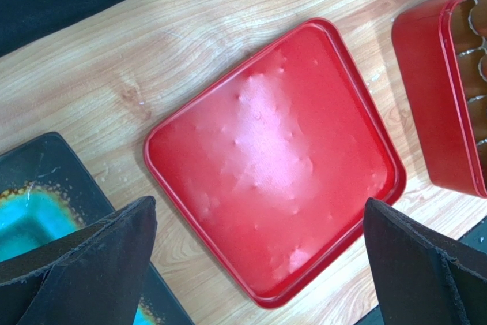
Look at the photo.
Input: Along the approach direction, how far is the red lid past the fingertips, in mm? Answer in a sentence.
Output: The red lid lies ahead of the gripper tips, along the gripper axis, by 119 mm.
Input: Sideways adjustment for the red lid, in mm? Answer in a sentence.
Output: Measured sideways from the fingers, the position of the red lid is 9 mm right.
